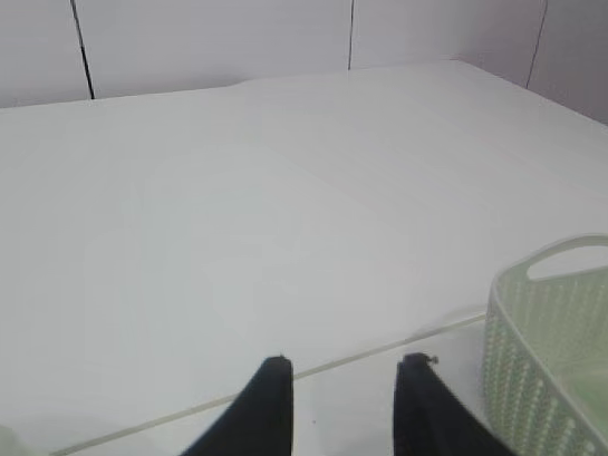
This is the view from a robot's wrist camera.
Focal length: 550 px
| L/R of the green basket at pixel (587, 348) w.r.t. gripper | right |
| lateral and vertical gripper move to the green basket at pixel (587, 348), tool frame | right: 16.1 centimetres; down: 11.6 centimetres |
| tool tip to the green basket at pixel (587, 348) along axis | 21.3 centimetres |
